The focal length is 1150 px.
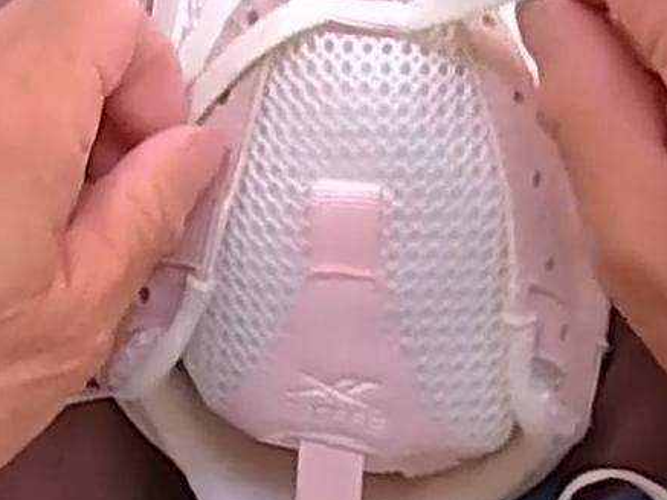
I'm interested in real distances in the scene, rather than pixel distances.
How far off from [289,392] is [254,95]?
70mm

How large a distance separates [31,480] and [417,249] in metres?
0.12

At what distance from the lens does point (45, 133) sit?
201 millimetres

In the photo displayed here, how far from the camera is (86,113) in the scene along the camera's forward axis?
0.698ft

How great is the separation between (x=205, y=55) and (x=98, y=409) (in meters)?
0.11

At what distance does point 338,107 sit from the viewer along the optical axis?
0.807 feet

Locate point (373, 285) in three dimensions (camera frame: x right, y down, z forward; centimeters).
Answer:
(0.8, 0.7, 25.6)

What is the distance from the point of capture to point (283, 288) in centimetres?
26.1

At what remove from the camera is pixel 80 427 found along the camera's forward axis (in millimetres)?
307

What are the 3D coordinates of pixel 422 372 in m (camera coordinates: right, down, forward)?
(0.019, 0.027, 0.262)

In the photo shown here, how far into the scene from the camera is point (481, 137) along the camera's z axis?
0.813 feet

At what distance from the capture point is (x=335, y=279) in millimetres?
256

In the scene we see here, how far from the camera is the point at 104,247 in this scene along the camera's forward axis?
0.22 meters

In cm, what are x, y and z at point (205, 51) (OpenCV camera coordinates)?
(-3.0, -4.6, 26.0)

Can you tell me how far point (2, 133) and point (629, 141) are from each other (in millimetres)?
110

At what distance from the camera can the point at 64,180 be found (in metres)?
0.21

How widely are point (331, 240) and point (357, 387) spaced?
36 mm

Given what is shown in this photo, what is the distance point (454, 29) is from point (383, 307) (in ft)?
0.20
